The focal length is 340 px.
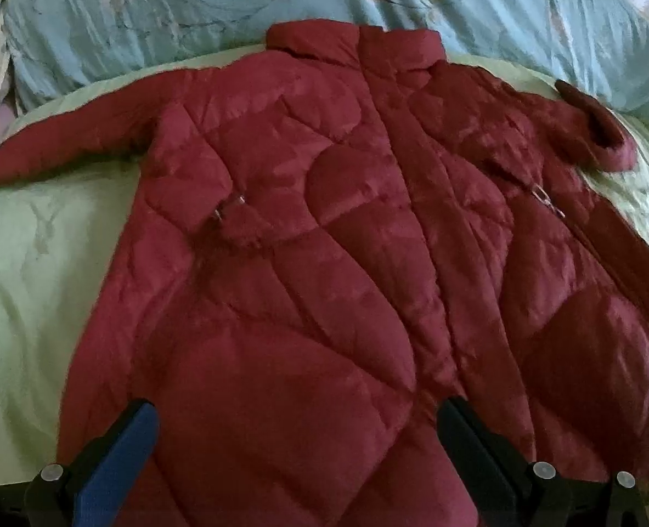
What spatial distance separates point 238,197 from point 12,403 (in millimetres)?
296

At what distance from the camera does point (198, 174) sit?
31.6 centimetres

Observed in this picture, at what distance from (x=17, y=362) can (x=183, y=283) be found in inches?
7.91

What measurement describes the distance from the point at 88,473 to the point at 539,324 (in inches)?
11.62

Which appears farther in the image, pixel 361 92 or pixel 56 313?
pixel 361 92

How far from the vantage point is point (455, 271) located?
260 millimetres

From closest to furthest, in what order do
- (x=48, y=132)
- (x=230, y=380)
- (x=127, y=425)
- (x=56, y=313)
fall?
(x=127, y=425), (x=230, y=380), (x=56, y=313), (x=48, y=132)

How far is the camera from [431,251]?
27.2cm

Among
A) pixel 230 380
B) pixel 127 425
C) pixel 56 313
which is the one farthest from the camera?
pixel 56 313

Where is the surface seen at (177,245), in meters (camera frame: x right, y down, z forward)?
(-0.123, -0.017, 0.269)

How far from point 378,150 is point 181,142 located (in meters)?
0.213

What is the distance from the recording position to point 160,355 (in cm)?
20.6

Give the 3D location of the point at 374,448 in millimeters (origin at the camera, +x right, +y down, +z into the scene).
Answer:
(31, 105, 173)

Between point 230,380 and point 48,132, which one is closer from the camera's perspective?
point 230,380

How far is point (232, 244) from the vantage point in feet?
0.884

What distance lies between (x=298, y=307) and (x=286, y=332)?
0.065ft

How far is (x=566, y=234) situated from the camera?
0.961 feet

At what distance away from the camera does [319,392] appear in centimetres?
19.1

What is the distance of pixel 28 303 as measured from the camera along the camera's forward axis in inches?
10.19

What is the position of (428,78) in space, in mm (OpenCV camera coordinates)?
(169, -294, 466)

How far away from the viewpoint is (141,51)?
0.440 meters

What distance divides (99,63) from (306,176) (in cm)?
48.9
